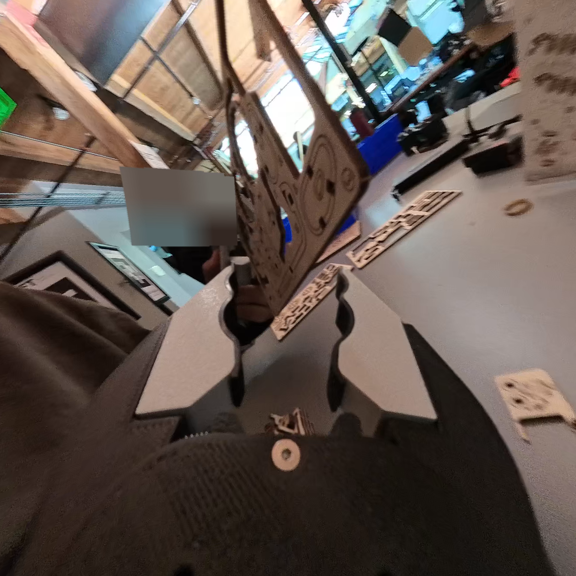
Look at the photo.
Q: How far away does the small wooden gear assembly at [289, 421] sit from the point where this was shot? A rough figure will do. Tell me briefly.
A: Somewhere near 7 inches.
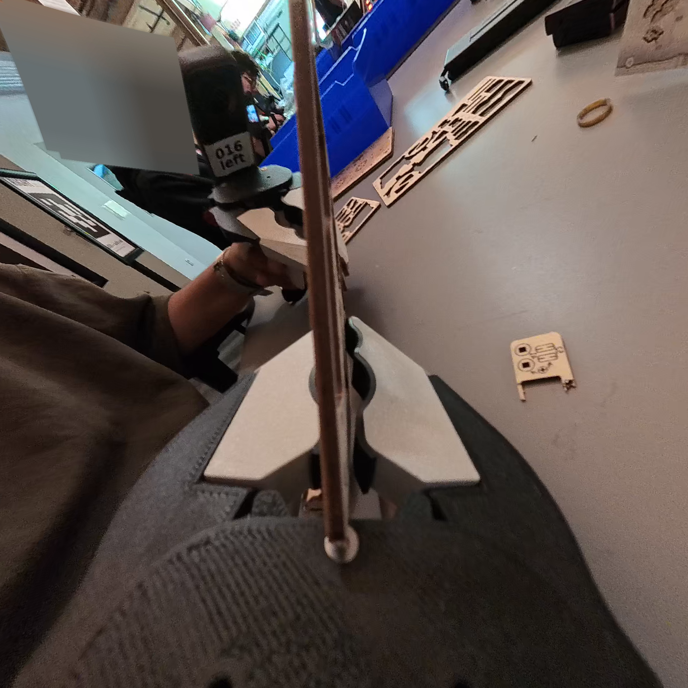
Q: How far away does the small wooden card at [540, 363] sit from the point where this was shot? A rough figure will do. Tell me briefly.
A: Somewhere near 5 inches.
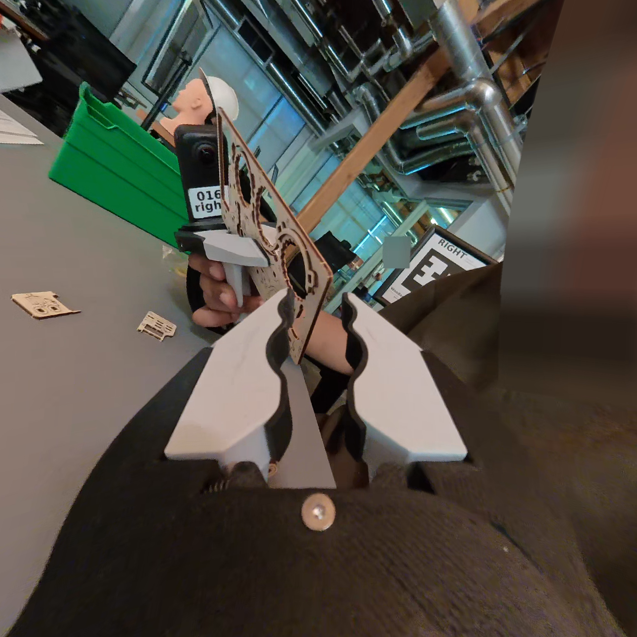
Q: How far away does the green bin at [117, 179] sit from the point where this was shot? A rough figure will do. Tell me briefly.
A: Somewhere near 15 inches.
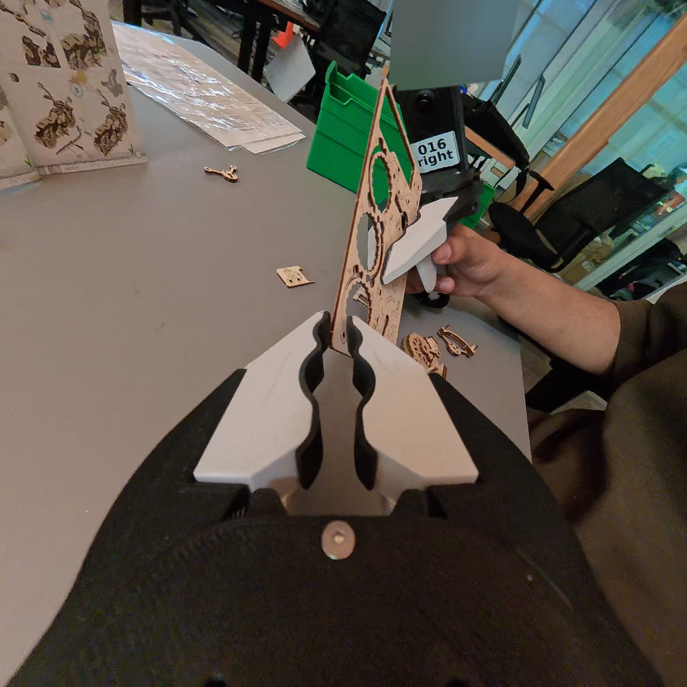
Q: How far away does the grey table at [130, 278] sit from the point where this was shot? A rough figure will do. Tell me briefly.
A: Somewhere near 7 inches.
